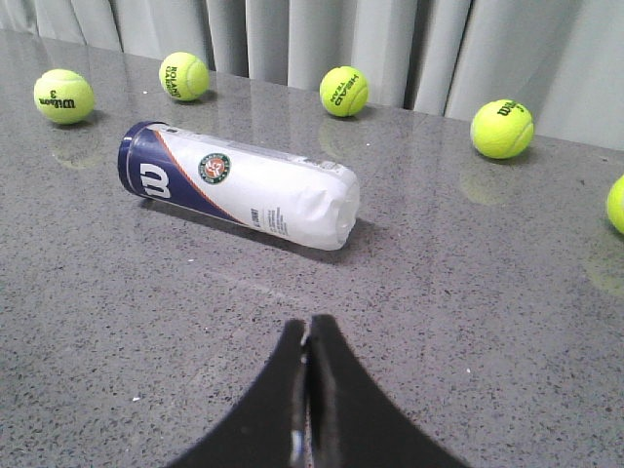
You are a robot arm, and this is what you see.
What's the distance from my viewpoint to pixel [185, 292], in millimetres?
around 373 millimetres
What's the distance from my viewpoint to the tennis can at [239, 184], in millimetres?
around 401 millimetres
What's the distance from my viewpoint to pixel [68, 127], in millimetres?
around 629 millimetres
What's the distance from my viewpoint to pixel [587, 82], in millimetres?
around 601 millimetres
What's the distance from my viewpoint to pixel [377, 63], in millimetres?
around 688 millimetres
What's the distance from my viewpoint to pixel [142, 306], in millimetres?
around 361 millimetres
